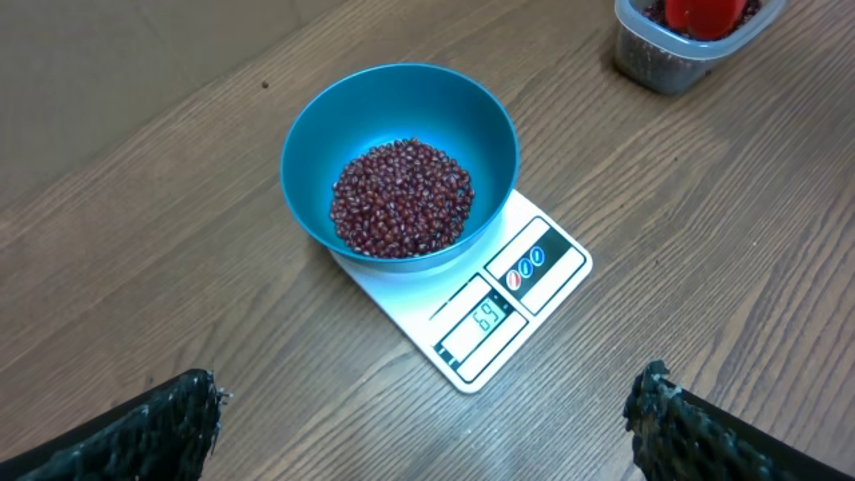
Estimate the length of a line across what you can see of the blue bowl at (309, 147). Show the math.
Physical span ~ 16.2 cm
Edge pixels: (346, 255), (451, 71)
Apparent span = sqrt((451 - 346)**2 + (255 - 71)**2) = 212 px
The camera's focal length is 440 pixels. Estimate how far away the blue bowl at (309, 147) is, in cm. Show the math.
Depth = focal length * physical span / apparent span = 440 * 16.2 / 212 = 33.6 cm
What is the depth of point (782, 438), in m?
0.302
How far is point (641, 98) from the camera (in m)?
0.439
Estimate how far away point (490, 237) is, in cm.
35.6
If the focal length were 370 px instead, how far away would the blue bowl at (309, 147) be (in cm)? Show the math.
Depth = focal length * physical span / apparent span = 370 * 16.2 / 212 = 28.3 cm
